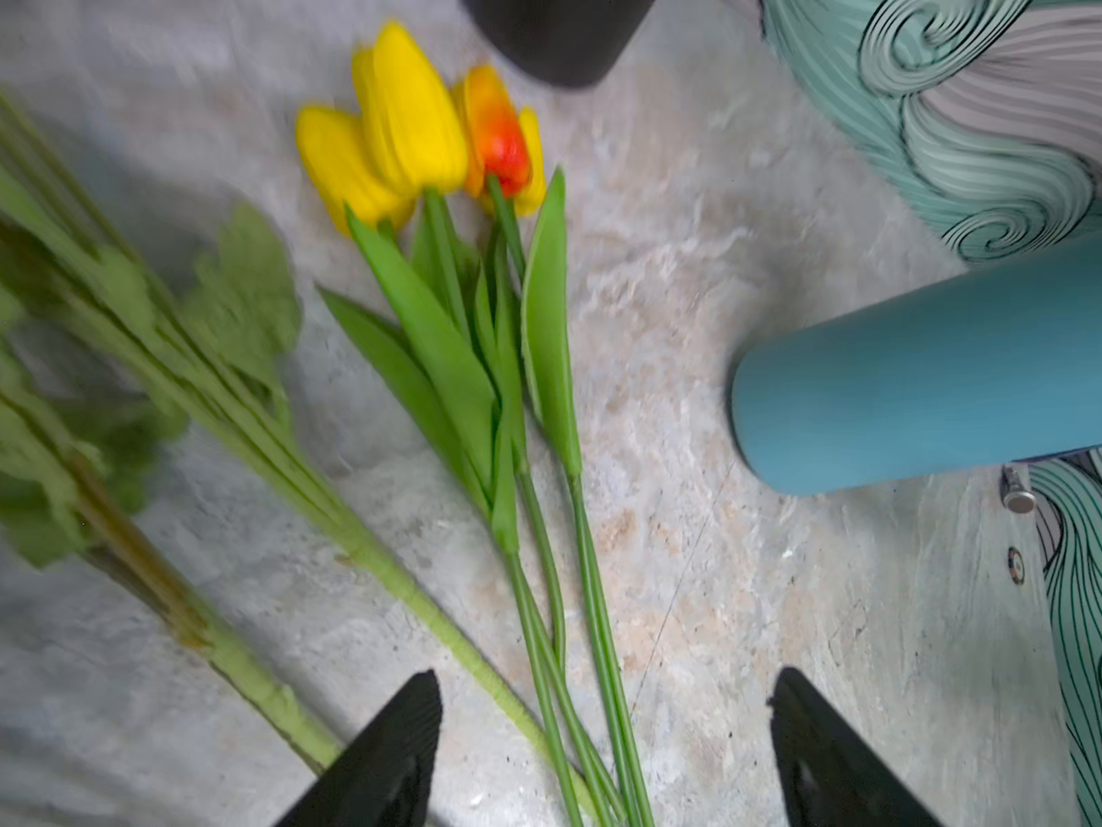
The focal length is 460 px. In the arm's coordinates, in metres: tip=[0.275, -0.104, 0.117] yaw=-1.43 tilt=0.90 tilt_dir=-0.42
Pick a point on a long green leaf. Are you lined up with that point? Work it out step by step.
Long green leaf: pixel (547, 260)
Going straight down, the gripper lands at: (452, 622)
Error right in the picture: about 0.016 m
Error up in the picture: about 0.133 m
Picture right, in the arm's axes = (cos(yaw), sin(yaw)) = (cos(-1.43), sin(-1.43)) = (0.140, -0.990)
Picture up, in the arm's axes = (-sin(yaw), cos(yaw)) = (0.990, 0.140)
Move = error right * picture right + error up * picture up = 0.016 * (0.140, -0.990) + 0.133 * (0.990, 0.140) = (0.134, 0.003) m
Target = tip + move = (0.275, -0.104) + (0.134, 0.003) = (0.409, -0.101) m
Length of the move = sqrt(0.134^2 + 0.003^2) = 0.134 m
Lined up (within 0.02 m)? 0.134 >= 0.02, so no
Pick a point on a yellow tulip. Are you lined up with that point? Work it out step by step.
Yellow tulip: pixel (332, 145)
Going straight down, the gripper lands at: (452, 622)
Error right in the picture: about -0.064 m
Error up in the picture: about 0.161 m
Picture right, in the arm's axes = (cos(yaw), sin(yaw)) = (cos(-1.43), sin(-1.43)) = (0.140, -0.990)
Picture up, in the arm's axes = (-sin(yaw), cos(yaw)) = (0.990, 0.140)
Move = error right * picture right + error up * picture up = -0.064 * (0.140, -0.990) + 0.161 * (0.990, 0.140) = (0.150, 0.086) m
Target = tip + move = (0.275, -0.104) + (0.150, 0.086) = (0.425, -0.018) m
Length of the move = sqrt(0.150^2 + 0.086^2) = 0.173 m
Lined up (within 0.02 m)? 0.173 >= 0.02, so no
